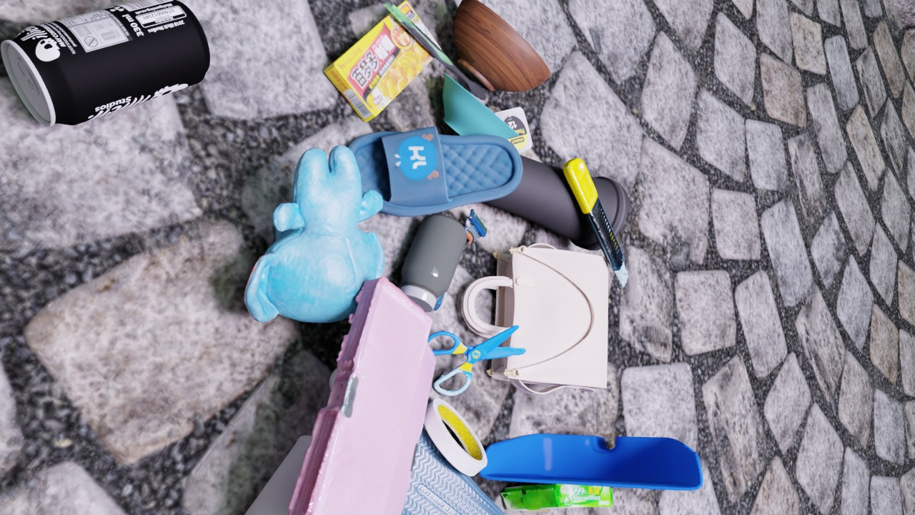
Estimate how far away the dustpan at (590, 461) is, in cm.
84.2
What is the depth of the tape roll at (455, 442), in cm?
74.3
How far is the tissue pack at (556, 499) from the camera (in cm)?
82.5
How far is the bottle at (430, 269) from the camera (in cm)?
76.8
